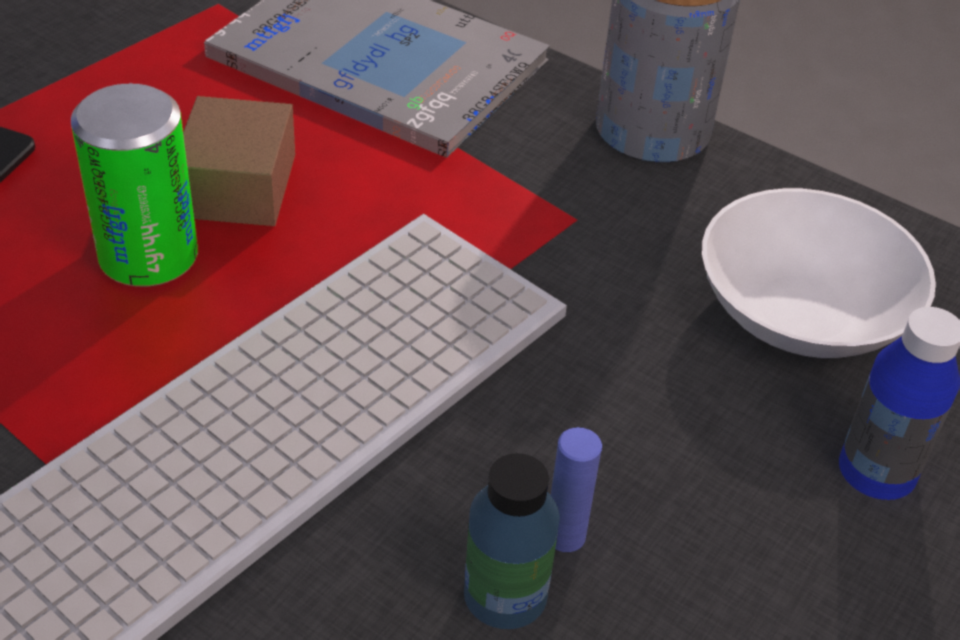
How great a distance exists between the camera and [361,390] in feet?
2.700

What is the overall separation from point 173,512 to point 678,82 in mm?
468

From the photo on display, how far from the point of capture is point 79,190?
967 mm

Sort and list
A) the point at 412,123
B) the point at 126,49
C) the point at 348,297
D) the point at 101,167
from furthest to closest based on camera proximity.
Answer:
1. the point at 126,49
2. the point at 412,123
3. the point at 348,297
4. the point at 101,167

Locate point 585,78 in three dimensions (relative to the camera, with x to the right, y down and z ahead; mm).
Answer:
(86, -196, 1099)

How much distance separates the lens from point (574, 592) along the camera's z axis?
0.749 m

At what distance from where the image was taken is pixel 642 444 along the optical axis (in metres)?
0.827

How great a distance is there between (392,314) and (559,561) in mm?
203

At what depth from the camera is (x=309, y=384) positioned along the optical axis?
0.827 metres

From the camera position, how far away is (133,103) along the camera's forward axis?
842 mm

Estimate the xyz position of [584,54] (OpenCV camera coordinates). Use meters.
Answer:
(0.198, -0.504, 2.574)

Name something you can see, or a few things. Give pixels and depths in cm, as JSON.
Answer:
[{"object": "bowl", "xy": [816, 271], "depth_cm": 94.0}, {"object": "box", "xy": [238, 159], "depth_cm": 92.7}]

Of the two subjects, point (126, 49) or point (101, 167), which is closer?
point (101, 167)

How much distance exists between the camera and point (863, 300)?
3.019 feet

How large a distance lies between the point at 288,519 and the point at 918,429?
1.170 ft

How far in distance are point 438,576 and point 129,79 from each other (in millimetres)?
521

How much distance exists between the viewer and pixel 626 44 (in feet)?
3.160

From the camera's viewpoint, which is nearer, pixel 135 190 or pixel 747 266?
pixel 135 190
